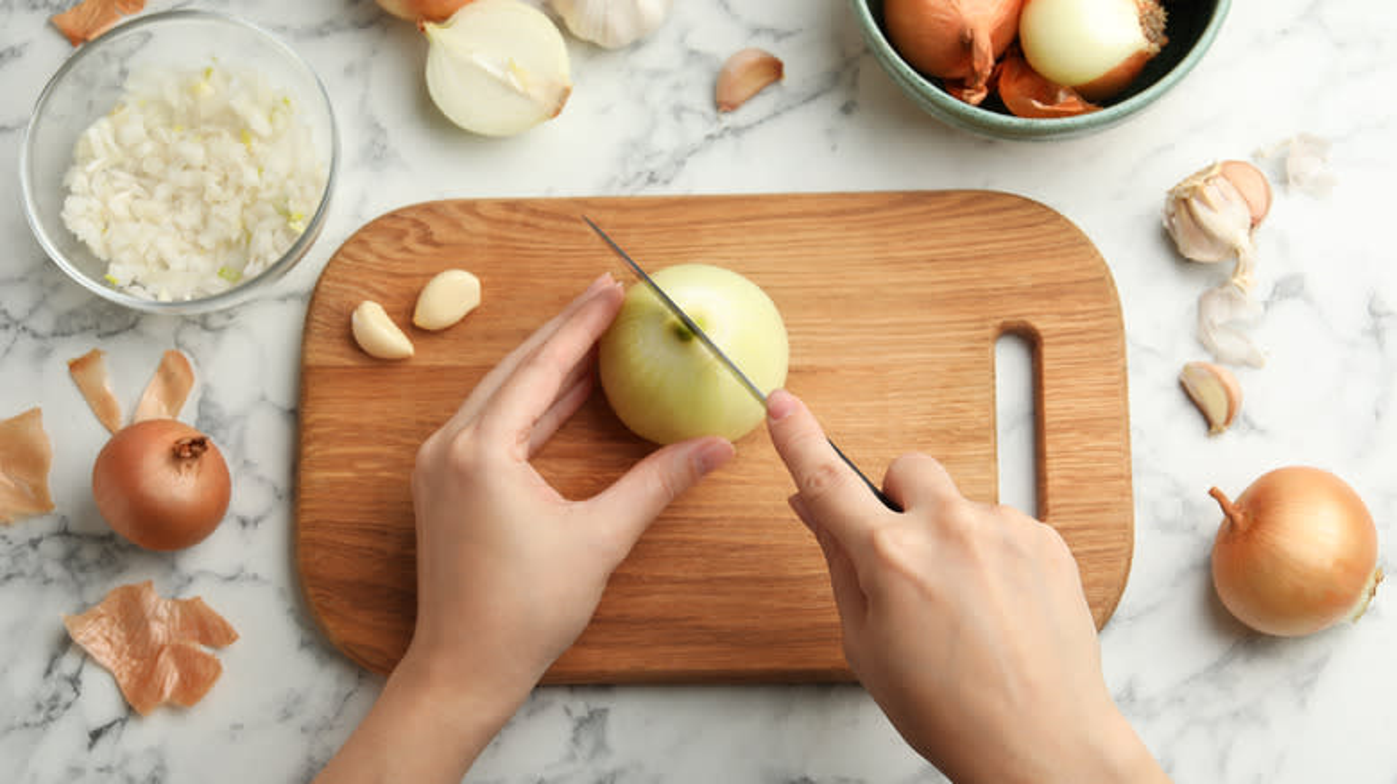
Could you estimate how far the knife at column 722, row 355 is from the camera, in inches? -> 26
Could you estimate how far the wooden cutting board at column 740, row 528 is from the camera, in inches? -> 28
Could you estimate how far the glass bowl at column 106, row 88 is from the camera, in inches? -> 29
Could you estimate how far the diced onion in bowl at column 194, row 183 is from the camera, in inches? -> 28
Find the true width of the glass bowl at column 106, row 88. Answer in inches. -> 5
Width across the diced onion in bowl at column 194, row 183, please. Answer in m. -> 0.11
